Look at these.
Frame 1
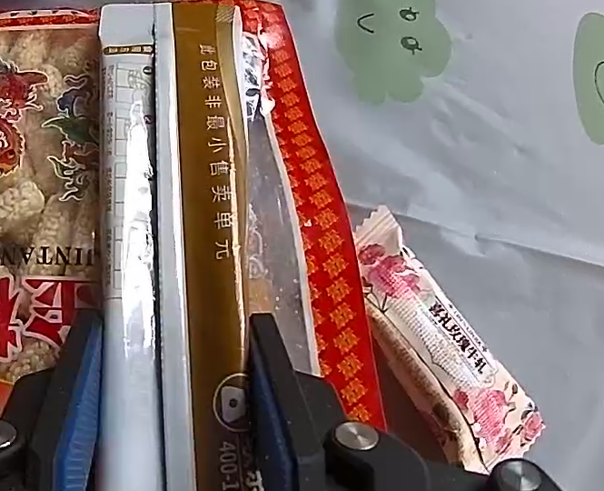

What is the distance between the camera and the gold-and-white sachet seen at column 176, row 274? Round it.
Roughly 12 centimetres.

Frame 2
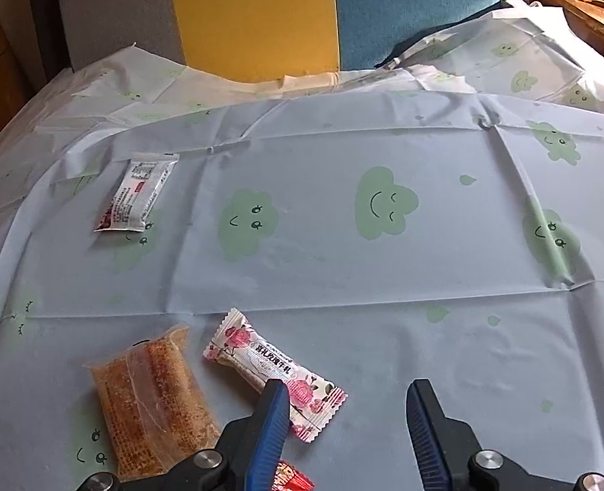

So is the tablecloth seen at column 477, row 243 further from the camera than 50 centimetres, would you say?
No.

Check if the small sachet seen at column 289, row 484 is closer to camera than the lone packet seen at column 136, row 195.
Yes.

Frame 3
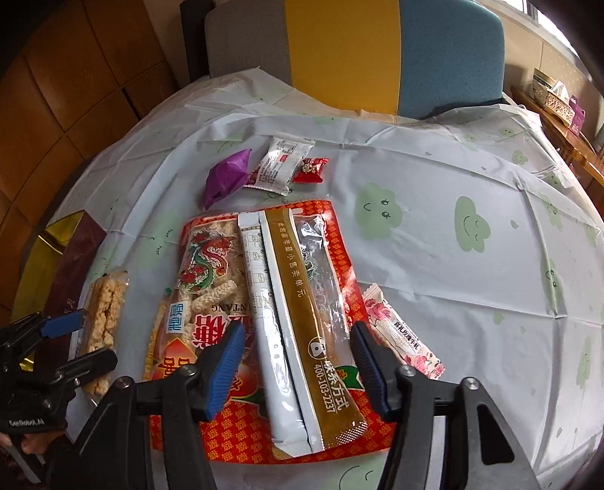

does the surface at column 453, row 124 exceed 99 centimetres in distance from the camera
No.

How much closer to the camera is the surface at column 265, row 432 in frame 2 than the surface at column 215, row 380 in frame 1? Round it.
2 centimetres.

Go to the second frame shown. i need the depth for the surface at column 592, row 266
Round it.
Roughly 19 centimetres.

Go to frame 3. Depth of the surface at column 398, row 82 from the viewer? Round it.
Roughly 53 centimetres.

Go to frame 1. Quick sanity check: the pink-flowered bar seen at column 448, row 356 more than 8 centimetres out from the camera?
Yes.

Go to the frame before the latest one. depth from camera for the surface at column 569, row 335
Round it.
Roughly 17 centimetres.

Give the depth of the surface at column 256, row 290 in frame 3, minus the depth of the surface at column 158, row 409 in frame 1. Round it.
3 centimetres.

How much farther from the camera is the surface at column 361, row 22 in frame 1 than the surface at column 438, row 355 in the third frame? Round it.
6 centimetres.

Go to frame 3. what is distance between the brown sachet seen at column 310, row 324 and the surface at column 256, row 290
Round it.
Roughly 4 centimetres.

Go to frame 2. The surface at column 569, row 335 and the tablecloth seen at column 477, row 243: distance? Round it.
Roughly 9 centimetres.

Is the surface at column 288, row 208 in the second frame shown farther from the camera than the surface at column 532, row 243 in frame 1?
Yes.

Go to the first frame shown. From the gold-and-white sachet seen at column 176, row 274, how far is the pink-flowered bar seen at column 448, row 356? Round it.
Roughly 7 centimetres.

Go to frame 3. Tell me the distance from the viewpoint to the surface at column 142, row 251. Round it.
Roughly 21 centimetres.

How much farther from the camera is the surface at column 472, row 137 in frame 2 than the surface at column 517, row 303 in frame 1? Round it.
12 centimetres.

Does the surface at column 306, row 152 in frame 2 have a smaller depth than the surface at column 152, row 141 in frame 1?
No.

